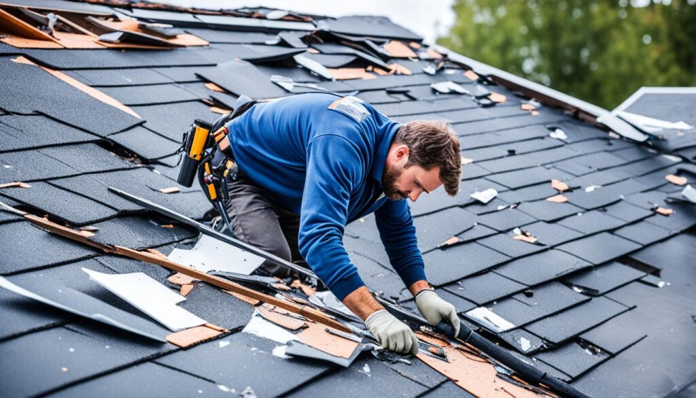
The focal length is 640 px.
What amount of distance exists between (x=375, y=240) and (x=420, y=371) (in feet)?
4.92

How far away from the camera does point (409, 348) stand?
2.38 metres

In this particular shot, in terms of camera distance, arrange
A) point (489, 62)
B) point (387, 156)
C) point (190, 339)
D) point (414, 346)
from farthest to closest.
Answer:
point (489, 62) → point (387, 156) → point (414, 346) → point (190, 339)

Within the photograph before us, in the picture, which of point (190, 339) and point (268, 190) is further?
point (268, 190)

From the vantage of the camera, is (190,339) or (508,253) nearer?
(190,339)

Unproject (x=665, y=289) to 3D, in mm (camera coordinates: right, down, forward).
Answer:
(1948, 555, 3945)

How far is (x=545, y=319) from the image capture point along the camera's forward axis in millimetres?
3258

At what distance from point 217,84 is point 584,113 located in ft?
12.8

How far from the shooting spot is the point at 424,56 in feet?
21.9

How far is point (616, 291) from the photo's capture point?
377 centimetres

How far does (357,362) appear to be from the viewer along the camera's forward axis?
2.14m

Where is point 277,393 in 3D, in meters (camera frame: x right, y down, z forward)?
(-0.20, 0.55, 1.81)

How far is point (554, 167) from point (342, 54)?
2.14 m

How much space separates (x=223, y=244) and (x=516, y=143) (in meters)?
3.27

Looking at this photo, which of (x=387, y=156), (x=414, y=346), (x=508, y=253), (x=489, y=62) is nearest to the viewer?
(x=414, y=346)

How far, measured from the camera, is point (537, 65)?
2808cm

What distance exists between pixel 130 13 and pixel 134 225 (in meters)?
3.02

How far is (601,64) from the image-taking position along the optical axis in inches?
1039

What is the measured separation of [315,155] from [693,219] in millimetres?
3609

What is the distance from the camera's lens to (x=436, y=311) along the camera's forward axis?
2.92 metres

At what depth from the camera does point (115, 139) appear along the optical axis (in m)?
3.38

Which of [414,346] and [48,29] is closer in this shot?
[414,346]

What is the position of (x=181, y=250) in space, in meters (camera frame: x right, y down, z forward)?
(-0.72, 0.22, 2.77)
